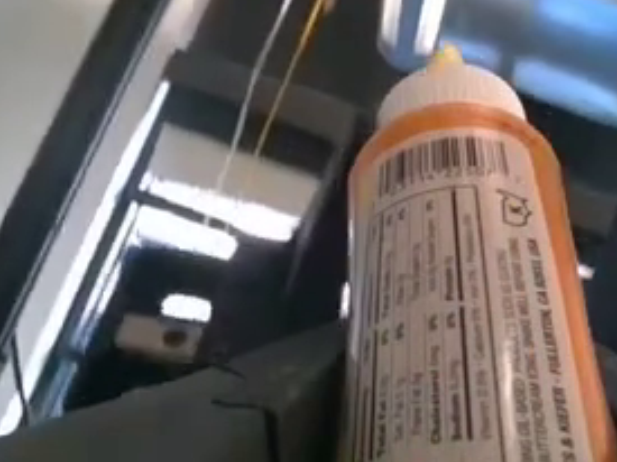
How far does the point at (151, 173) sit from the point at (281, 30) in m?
0.88

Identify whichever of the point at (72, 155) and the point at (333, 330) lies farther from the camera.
point at (72, 155)

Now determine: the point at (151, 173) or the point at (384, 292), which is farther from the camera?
point at (151, 173)

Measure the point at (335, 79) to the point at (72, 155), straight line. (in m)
2.64

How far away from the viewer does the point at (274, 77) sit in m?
3.22

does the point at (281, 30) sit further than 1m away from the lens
yes

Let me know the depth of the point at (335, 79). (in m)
3.18

